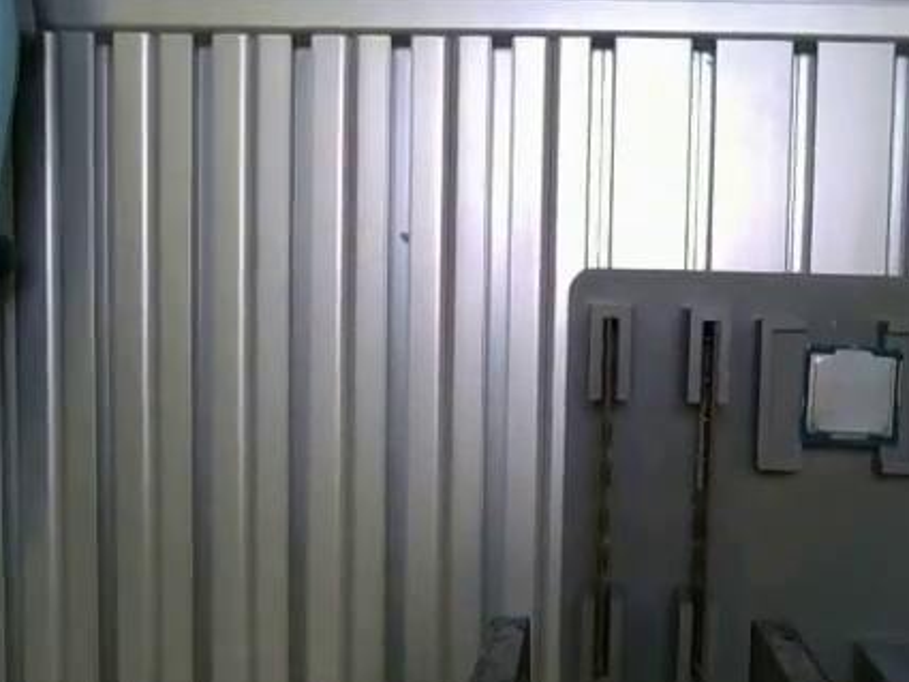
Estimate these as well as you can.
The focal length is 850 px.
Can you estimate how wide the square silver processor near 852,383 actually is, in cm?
3.4
